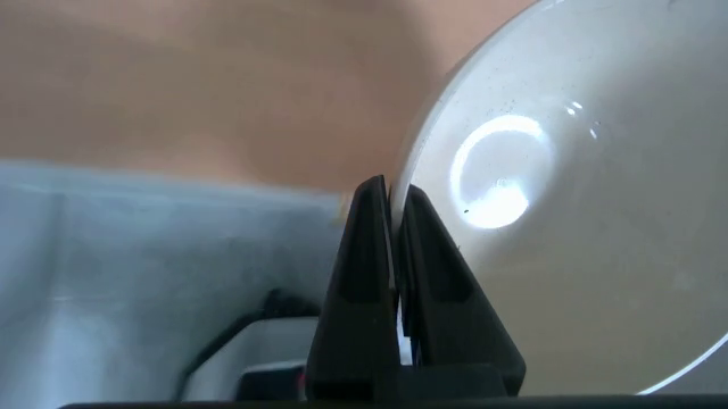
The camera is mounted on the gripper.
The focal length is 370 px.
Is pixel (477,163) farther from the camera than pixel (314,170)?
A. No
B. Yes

A.

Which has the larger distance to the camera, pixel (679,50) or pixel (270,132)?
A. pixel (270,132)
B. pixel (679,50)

A.

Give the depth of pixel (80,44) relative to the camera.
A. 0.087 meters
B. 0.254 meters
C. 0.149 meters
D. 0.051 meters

C.

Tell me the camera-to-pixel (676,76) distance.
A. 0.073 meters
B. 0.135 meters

B.

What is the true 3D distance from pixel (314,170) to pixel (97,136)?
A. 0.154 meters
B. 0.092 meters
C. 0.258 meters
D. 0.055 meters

B.

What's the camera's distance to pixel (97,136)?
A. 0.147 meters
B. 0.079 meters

A.

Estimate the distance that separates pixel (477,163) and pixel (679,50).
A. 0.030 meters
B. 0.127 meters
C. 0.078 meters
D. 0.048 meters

C.

